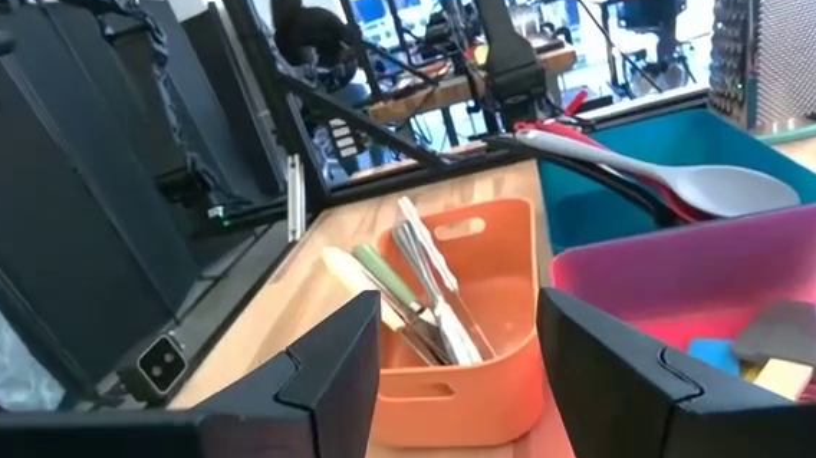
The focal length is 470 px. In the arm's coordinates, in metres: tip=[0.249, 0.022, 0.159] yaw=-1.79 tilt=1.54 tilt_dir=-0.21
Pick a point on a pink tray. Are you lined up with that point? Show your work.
Pink tray: at (687, 280)
Going straight down, the gripper lands: below the picture
Offset right in the picture: about 0.131 m
Offset up in the picture: about 0.191 m
Picture right, in the arm's axes = (cos(yaw), sin(yaw)) = (cos(-1.79), sin(-1.79)) = (-0.217, -0.976)
Picture up, in the arm's axes = (-sin(yaw), cos(yaw)) = (0.976, -0.217)
Move = offset right * picture right + offset up * picture up = 0.131 * (-0.217, -0.976) + 0.191 * (0.976, -0.217) = (0.158, -0.169) m
Target = tip + move = (0.249, 0.022) + (0.158, -0.169) = (0.407, -0.147) m
Distance to move = sqrt(0.158^2 + (-0.169)^2) = 0.231 m
Lined up (within 0.02 m)? 0.231 >= 0.02, so no
